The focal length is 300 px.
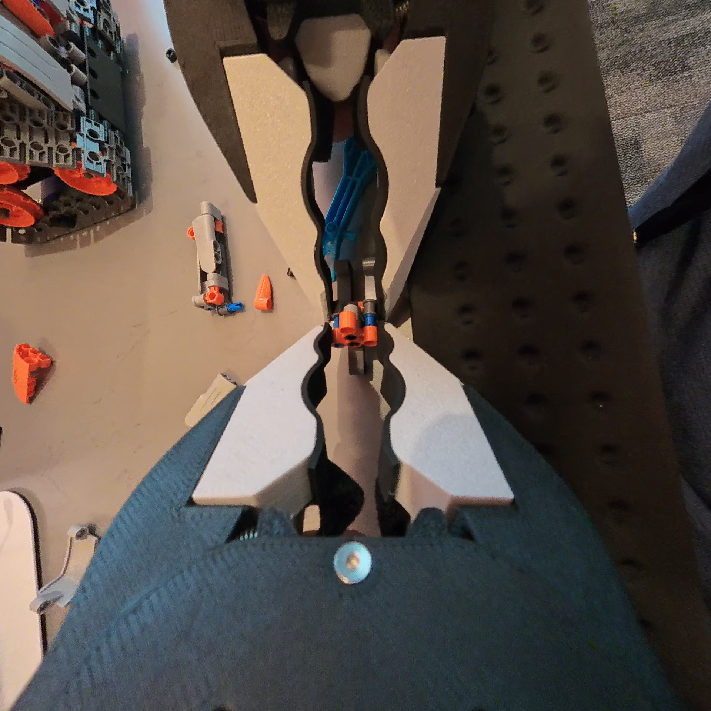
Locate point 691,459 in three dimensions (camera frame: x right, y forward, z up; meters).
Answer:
(0.156, 0.138, -0.048)

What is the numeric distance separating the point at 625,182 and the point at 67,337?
1216 mm

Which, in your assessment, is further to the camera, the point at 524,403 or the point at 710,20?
the point at 710,20

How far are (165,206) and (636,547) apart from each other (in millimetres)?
323

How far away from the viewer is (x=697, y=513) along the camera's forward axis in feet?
0.449

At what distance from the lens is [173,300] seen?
20.6 cm

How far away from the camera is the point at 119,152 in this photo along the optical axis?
0.201m

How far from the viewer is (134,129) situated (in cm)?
23.0

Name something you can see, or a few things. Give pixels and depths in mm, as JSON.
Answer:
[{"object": "small orange connector", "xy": [351, 329], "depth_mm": 133}, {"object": "tracked brick vehicle", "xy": [57, 154], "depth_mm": 179}, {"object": "grey sub-assembly", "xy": [209, 254], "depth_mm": 185}, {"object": "beige table", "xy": [115, 384], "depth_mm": 211}, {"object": "orange brick", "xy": [29, 369], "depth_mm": 213}, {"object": "orange wedge", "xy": [263, 294], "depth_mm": 184}]

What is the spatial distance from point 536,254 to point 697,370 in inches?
3.53

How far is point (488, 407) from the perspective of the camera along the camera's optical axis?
0.086 metres

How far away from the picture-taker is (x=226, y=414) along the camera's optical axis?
83 mm

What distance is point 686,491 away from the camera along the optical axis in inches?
5.52

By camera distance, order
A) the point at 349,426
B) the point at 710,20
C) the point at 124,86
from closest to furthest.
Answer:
the point at 349,426 → the point at 124,86 → the point at 710,20

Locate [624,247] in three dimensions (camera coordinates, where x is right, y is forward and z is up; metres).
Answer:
(0.115, 0.128, 0.046)

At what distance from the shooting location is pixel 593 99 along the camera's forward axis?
136 mm

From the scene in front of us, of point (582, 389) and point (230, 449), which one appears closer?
point (230, 449)

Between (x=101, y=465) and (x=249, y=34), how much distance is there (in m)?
0.253
